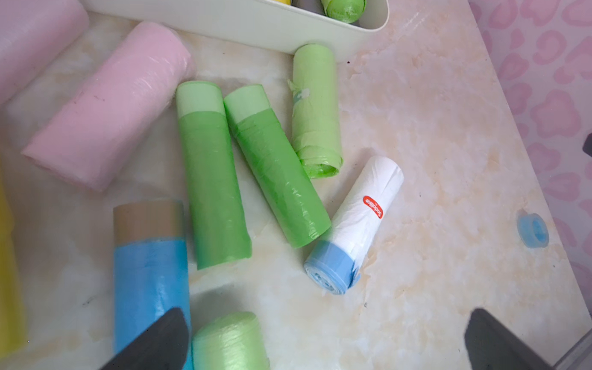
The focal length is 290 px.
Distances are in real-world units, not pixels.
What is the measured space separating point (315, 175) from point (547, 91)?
553 mm

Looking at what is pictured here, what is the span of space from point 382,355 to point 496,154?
373 millimetres

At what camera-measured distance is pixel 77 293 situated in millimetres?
225

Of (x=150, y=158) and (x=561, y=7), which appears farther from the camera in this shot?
(x=561, y=7)

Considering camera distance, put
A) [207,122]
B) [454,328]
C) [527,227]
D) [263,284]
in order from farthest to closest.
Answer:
[527,227], [454,328], [263,284], [207,122]

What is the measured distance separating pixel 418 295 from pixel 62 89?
1.283ft

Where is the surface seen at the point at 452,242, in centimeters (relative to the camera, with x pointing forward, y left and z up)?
(37.1, -21.2, -7.2)

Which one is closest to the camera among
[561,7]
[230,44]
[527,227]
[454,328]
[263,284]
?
[263,284]

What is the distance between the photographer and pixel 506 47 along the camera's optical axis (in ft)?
1.835

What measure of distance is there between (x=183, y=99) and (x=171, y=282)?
0.134 m

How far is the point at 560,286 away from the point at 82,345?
2.025ft

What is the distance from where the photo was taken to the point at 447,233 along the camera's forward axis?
37.1 centimetres

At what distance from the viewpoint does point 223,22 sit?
0.908 ft

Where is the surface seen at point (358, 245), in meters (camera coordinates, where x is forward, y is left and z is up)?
(0.268, -0.059, -0.052)

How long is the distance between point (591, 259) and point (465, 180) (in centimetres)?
33.1

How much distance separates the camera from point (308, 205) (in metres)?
0.258

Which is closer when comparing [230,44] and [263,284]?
[263,284]

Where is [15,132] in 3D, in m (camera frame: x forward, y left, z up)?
(0.232, 0.204, 0.038)

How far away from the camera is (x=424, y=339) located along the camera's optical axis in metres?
0.318

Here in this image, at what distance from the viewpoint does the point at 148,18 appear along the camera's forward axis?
0.270 metres

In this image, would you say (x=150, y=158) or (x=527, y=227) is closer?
(x=150, y=158)

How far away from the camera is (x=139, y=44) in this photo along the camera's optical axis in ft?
0.768

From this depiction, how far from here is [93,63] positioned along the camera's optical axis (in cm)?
26.2
